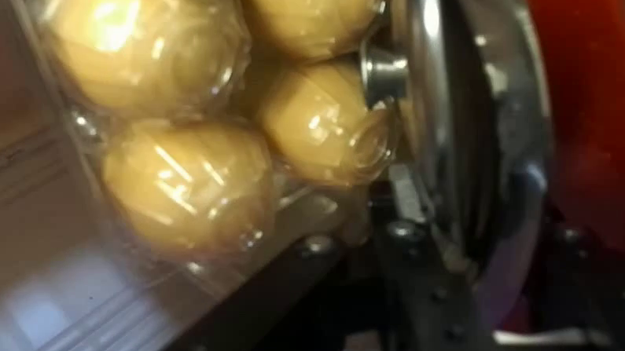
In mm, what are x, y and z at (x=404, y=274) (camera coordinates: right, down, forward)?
(17, 18, 108)

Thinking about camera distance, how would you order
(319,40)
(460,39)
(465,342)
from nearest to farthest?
(465,342)
(460,39)
(319,40)

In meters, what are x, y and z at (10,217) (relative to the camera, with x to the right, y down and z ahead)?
(-0.151, 0.021, 0.299)

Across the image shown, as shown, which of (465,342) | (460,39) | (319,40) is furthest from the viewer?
(319,40)

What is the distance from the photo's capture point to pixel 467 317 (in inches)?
3.66

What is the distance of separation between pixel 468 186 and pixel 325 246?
3.2 cm

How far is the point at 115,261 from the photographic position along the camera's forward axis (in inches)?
12.05

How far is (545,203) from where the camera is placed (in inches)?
4.61

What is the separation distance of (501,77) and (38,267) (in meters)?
0.262

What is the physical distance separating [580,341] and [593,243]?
30 millimetres

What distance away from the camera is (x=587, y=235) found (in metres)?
0.125

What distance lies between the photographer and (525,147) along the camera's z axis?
112 millimetres

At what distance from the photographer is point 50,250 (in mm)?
299

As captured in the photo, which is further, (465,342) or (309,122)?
(309,122)

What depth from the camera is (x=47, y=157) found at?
31.4 cm

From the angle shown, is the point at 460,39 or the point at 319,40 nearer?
the point at 460,39

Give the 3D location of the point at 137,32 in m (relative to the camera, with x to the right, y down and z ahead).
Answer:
(-0.035, -0.029, 0.118)

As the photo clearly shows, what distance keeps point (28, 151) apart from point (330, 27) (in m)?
0.236

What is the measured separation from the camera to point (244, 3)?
13.5 centimetres

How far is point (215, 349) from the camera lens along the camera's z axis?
0.094 m

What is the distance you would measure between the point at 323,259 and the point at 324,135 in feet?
0.122
